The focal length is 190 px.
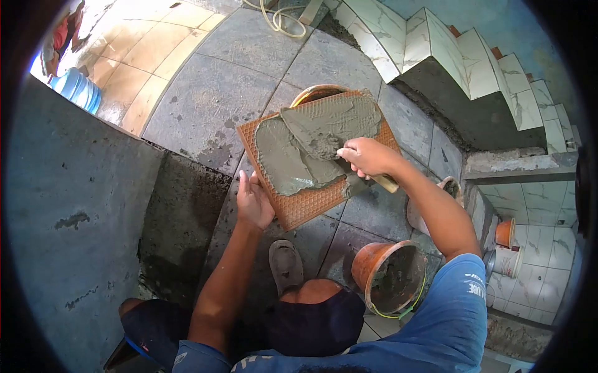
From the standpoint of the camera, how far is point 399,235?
759 mm

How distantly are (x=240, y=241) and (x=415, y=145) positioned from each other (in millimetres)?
878

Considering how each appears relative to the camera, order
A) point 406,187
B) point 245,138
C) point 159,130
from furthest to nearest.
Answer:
point 159,130 > point 245,138 > point 406,187

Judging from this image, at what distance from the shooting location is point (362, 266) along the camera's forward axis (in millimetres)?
597

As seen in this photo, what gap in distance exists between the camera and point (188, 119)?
0.553 m

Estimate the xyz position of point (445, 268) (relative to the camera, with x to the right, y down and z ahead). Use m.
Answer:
(0.253, 0.135, 0.239)

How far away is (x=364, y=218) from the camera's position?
0.709 meters

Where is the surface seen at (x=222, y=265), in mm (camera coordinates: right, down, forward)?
(-147, 145, 329)

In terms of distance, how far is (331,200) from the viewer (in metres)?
0.439

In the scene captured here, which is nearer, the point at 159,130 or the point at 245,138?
the point at 245,138

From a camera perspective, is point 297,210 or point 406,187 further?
point 297,210

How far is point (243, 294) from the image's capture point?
324 mm

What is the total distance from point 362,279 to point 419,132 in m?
0.756

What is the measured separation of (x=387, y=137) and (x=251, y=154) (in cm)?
37.2

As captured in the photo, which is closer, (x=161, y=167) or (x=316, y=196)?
(x=316, y=196)

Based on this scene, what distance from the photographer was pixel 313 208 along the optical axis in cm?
42.9

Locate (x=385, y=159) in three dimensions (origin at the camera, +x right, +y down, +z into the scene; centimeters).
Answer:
(14.7, -5.3, 30.0)

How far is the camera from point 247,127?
15.89 inches

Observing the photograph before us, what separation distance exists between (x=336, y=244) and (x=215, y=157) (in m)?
0.523

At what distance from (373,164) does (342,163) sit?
0.128 metres

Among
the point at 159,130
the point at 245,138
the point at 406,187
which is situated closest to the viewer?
the point at 406,187

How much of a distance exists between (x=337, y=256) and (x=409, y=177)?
48.1 centimetres

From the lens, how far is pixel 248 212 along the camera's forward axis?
36.3 cm
